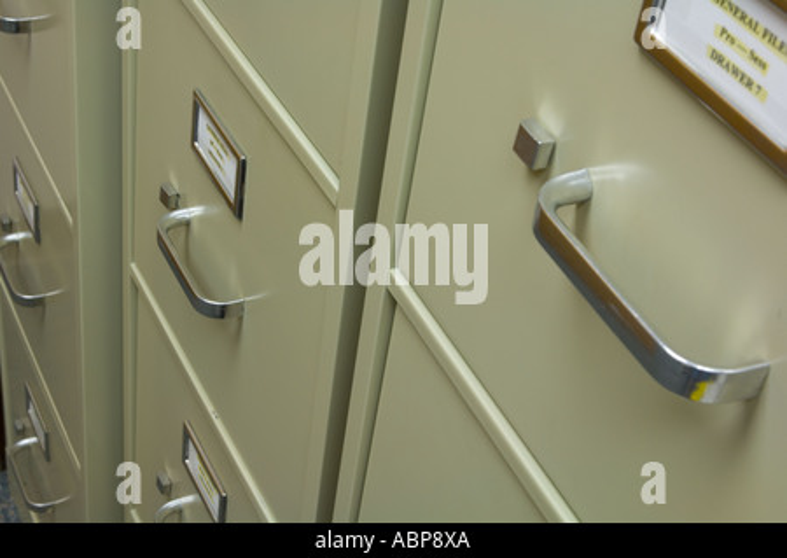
**What's your best estimate of how long the label card holder at (219, 154) is?**
8.1 cm.

**Which is further into the scene, the label card holder at (219, 154) or the curved metal handle at (623, 310)?**
The label card holder.

